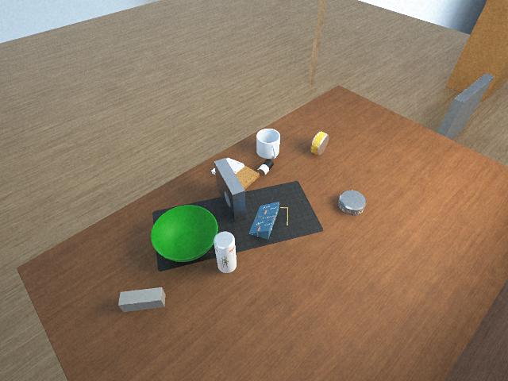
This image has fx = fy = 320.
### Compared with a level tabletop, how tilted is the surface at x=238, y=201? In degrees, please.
90

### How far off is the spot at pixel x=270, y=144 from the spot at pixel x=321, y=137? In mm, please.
189

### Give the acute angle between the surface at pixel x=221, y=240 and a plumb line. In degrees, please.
90

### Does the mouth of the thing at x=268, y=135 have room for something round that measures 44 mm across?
Yes

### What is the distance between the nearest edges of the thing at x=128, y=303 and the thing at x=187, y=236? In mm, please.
73

